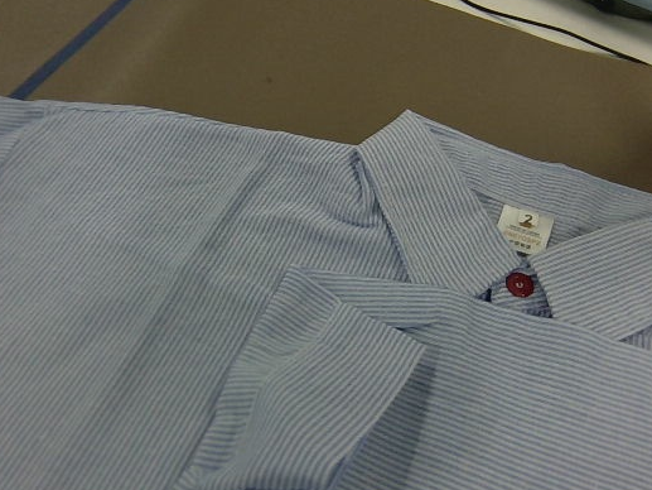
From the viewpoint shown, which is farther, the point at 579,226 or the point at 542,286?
the point at 579,226

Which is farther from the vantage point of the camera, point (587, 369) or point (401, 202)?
point (401, 202)

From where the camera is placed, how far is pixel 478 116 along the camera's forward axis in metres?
0.34

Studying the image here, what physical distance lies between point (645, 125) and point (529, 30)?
24.0 cm

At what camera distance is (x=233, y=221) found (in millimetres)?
293

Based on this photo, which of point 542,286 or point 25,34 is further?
point 25,34

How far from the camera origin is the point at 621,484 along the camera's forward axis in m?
0.23

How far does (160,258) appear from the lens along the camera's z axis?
28.0cm

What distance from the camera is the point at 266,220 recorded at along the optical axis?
0.29 metres

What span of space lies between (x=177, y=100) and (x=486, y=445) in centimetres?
24.4

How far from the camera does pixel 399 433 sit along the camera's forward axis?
9.53 inches

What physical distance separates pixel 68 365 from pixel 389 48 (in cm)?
25.8

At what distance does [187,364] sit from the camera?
0.26 meters

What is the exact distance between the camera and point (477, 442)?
0.782 ft

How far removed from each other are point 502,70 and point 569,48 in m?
0.05

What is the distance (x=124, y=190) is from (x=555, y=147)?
0.24 metres

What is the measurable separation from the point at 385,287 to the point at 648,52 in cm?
41.5

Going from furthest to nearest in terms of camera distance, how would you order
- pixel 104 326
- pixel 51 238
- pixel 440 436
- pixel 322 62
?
pixel 322 62, pixel 51 238, pixel 104 326, pixel 440 436

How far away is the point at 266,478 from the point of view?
0.675 feet

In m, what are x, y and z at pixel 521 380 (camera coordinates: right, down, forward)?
(0.085, 0.059, 0.253)

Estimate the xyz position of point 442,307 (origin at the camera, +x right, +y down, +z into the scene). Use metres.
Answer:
(0.053, 0.029, 0.267)

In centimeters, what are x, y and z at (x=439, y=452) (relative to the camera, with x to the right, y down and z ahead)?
(4.6, 8.4, 23.7)

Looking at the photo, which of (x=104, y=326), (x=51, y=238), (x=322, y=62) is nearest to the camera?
(x=104, y=326)
